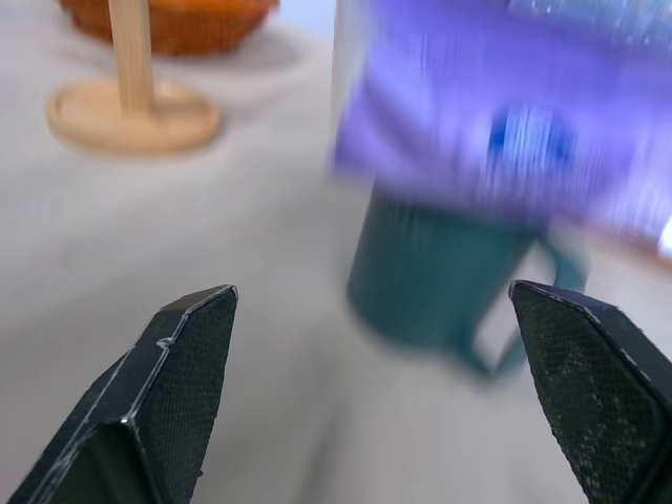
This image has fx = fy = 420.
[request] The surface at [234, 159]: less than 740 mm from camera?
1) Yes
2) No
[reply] 1
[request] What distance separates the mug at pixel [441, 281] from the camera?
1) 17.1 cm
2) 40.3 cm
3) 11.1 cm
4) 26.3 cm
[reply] 1
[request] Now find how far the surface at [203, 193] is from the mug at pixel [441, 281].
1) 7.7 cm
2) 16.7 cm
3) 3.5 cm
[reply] 2
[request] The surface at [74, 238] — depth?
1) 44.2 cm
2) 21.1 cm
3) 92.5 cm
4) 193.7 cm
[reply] 2
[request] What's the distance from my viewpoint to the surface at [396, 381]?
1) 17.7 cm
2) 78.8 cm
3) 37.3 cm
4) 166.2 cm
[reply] 1
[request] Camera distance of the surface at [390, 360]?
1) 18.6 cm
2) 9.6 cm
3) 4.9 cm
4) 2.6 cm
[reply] 1
